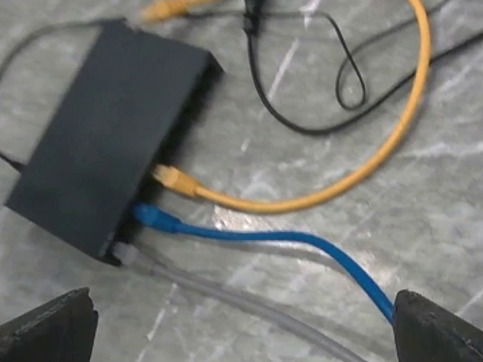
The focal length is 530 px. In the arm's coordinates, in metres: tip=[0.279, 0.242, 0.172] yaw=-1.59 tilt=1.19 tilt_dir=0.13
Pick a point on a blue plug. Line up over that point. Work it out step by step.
Blue plug: at (153, 219)
Going straight down, the gripper lands at: (358, 350)
Error right in the picture ~ -0.125 m
Error up in the picture ~ 0.086 m
Picture right, in the arm's axes = (cos(yaw), sin(yaw)) = (cos(-1.59), sin(-1.59)) = (-0.019, -1.000)
Picture up, in the arm's axes = (-sin(yaw), cos(yaw)) = (1.000, -0.019)
Move = error right * picture right + error up * picture up = -0.125 * (-0.019, -1.000) + 0.086 * (1.000, -0.019) = (0.088, 0.123) m
Target = tip + move = (0.279, 0.242) + (0.088, 0.123) = (0.367, 0.365) m
Distance to move = sqrt(0.088**2 + 0.123**2) = 0.151 m
Lined up to begin with (within 0.02 m)? 0.151 >= 0.02, so no
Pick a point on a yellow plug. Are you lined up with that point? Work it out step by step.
Yellow plug: at (172, 177)
Going straight down, the gripper lands at: (358, 350)
Error right in the picture ~ -0.112 m
Error up in the picture ~ 0.113 m
Picture right, in the arm's axes = (cos(yaw), sin(yaw)) = (cos(-1.59), sin(-1.59)) = (-0.019, -1.000)
Picture up, in the arm's axes = (-sin(yaw), cos(yaw)) = (1.000, -0.019)
Move = error right * picture right + error up * picture up = -0.112 * (-0.019, -1.000) + 0.113 * (1.000, -0.019) = (0.115, 0.110) m
Target = tip + move = (0.279, 0.242) + (0.115, 0.110) = (0.394, 0.352) m
Distance to move = sqrt(0.115**2 + 0.110**2) = 0.159 m
Lined up (within 0.02 m)? 0.159 >= 0.02, so no
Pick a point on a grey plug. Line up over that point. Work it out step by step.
Grey plug: at (132, 251)
Going straight down, the gripper lands at: (358, 350)
Error right in the picture ~ -0.140 m
Error up in the picture ~ 0.066 m
Picture right, in the arm's axes = (cos(yaw), sin(yaw)) = (cos(-1.59), sin(-1.59)) = (-0.019, -1.000)
Picture up, in the arm's axes = (-sin(yaw), cos(yaw)) = (1.000, -0.019)
Move = error right * picture right + error up * picture up = -0.140 * (-0.019, -1.000) + 0.066 * (1.000, -0.019) = (0.069, 0.139) m
Target = tip + move = (0.279, 0.242) + (0.069, 0.139) = (0.348, 0.381) m
Distance to move = sqrt(0.069**2 + 0.139**2) = 0.155 m
Lined up to begin with (within 0.02 m)? 0.155 >= 0.02, so no
